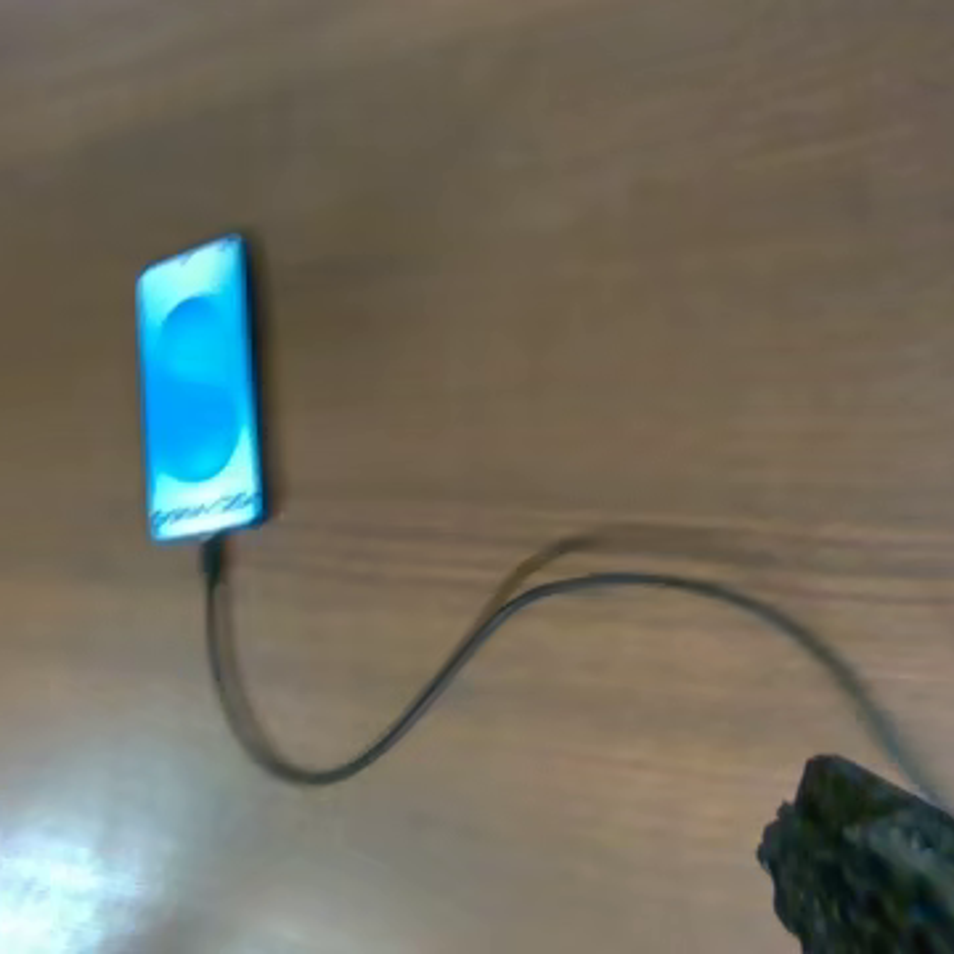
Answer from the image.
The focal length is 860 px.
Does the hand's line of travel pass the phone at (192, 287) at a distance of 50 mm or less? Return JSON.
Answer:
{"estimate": false}
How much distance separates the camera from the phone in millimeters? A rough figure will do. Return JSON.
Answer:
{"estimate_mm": 475}
